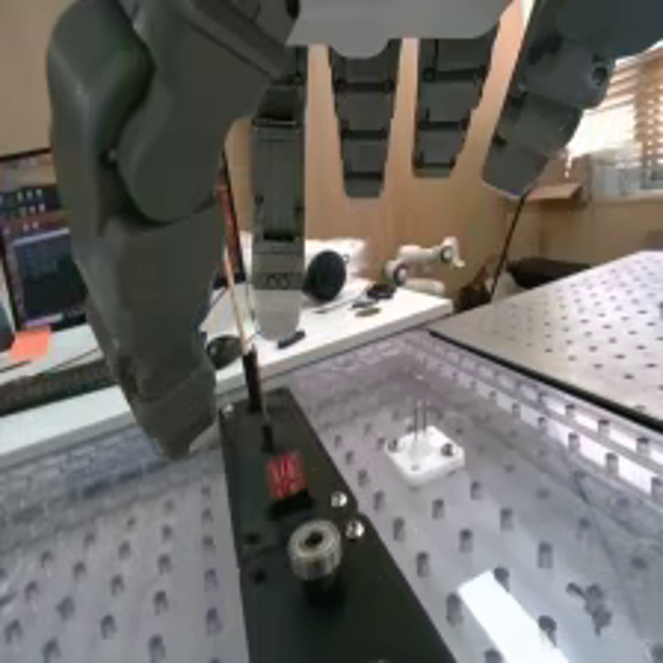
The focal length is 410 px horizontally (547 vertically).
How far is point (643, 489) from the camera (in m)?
0.200
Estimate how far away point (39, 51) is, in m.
2.199
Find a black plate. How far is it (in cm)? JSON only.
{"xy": [279, 605], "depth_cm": 17.4}
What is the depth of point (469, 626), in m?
0.158
